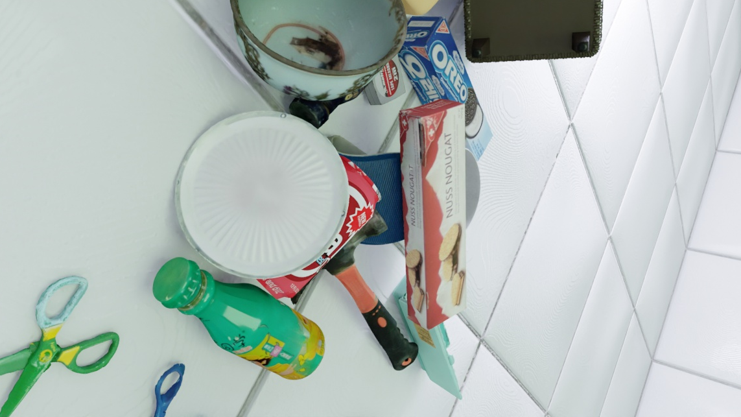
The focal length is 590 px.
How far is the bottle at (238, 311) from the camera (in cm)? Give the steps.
Edge pixels: (156, 276), (322, 358)
Actual size ≈ 18.2 cm
Size in the image = √((322 - 156)² + (358 - 276)²) = 185 px
Distance from the camera = focal length × actual size / size in the image = 590 × 18.2 / 185 = 58.0 cm
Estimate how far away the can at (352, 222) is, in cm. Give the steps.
Edge pixels: (361, 169), (275, 298)
Actual size ≈ 15.3 cm
Size in the image = √((361 - 275)² + (298 - 169)²) = 155 px
Distance from the camera = focal length × actual size / size in the image = 590 × 15.3 / 155 = 58.2 cm
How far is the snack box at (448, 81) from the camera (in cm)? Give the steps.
Edge pixels: (418, 16), (477, 159)
Actual size ≈ 21.1 cm
Size in the image = √((477 - 418)² + (159 - 16)²) = 155 px
Distance from the camera = focal length × actual size / size in the image = 590 × 21.1 / 155 = 80.3 cm
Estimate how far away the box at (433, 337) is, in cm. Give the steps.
Edge pixels: (404, 277), (451, 394)
Actual size ≈ 18.5 cm
Size in the image = √((451 - 404)² + (394 - 277)²) = 126 px
Distance from the camera = focal length × actual size / size in the image = 590 × 18.5 / 126 = 86.6 cm
